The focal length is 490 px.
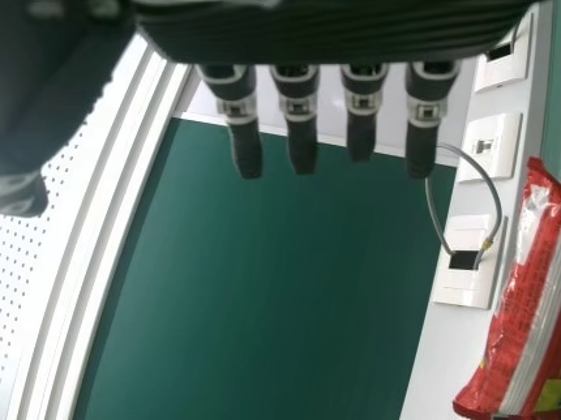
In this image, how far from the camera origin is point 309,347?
25.10 inches

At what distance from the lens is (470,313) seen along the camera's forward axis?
0.491 m

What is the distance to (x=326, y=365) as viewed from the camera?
625 mm

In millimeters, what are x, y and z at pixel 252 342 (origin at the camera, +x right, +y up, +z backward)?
(-40, -182, -662)

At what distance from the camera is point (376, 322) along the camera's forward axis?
24.43 inches

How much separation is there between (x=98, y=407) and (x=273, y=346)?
11.85 inches

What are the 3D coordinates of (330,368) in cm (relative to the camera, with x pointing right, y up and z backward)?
(6.3, -20.8, -62.2)

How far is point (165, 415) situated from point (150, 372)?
0.217 feet

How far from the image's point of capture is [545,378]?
219 mm

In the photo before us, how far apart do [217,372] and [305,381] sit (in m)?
0.127

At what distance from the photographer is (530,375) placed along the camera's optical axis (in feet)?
0.718

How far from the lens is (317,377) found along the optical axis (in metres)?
0.624

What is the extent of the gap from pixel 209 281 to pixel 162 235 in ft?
0.356

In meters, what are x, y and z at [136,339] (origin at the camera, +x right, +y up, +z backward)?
(-0.217, -0.195, -0.712)

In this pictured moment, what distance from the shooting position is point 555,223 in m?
0.213

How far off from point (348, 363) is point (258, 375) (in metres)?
0.124

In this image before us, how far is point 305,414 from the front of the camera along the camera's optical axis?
614 mm
